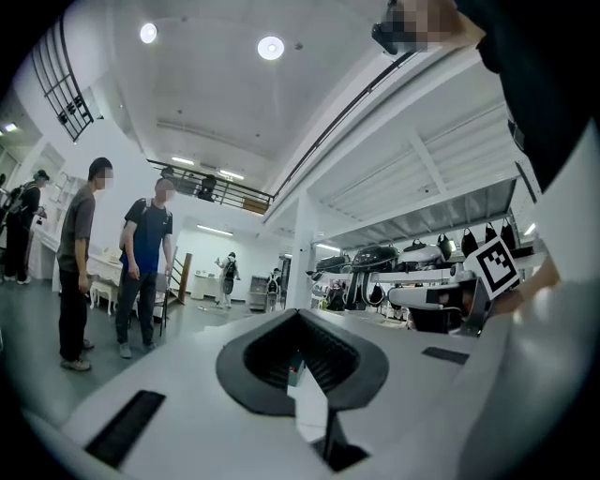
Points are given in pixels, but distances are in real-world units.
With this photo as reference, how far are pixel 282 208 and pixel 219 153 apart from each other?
4.931m

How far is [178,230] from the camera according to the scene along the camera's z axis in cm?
190.6

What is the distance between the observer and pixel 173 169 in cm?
329.2

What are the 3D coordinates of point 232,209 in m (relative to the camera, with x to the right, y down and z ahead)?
(-1.883, -0.866, 3.778)

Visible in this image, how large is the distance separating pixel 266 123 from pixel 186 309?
570.3 cm

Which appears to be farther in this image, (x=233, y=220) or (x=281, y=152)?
(x=281, y=152)

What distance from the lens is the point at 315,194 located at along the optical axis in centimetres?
204.5

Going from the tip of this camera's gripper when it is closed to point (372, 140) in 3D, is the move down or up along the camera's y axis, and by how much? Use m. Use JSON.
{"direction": "up", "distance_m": 1.022}

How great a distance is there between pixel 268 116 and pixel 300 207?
3852 mm

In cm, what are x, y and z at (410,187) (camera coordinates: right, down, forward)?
(174.2, -83.3, 182.1)

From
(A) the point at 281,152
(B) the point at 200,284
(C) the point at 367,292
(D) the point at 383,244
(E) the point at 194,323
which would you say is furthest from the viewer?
(A) the point at 281,152

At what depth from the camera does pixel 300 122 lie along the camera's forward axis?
3.606 m

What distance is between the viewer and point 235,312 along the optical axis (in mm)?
3463

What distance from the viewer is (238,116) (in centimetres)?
354.8

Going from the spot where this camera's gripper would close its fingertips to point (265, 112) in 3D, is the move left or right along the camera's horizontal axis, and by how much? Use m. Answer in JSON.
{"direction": "left", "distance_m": 1.026}

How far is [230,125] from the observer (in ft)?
12.598

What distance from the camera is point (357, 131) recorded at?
1.216m

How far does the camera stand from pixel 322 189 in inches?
81.20

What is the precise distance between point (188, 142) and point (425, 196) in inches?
311.66

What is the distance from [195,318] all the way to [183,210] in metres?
2.070

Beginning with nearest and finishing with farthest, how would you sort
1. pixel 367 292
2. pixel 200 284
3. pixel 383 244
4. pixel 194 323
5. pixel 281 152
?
pixel 367 292 → pixel 383 244 → pixel 194 323 → pixel 200 284 → pixel 281 152

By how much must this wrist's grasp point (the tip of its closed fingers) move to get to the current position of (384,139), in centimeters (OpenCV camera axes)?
(82.5, -103.5, 97.5)

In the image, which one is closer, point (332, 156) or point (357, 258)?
point (357, 258)

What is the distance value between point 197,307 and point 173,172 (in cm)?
396.2

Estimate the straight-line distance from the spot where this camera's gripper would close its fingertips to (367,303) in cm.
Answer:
90.7

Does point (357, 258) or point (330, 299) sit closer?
point (357, 258)

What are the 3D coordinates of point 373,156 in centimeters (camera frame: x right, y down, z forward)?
(87.3, -98.6, 141.3)
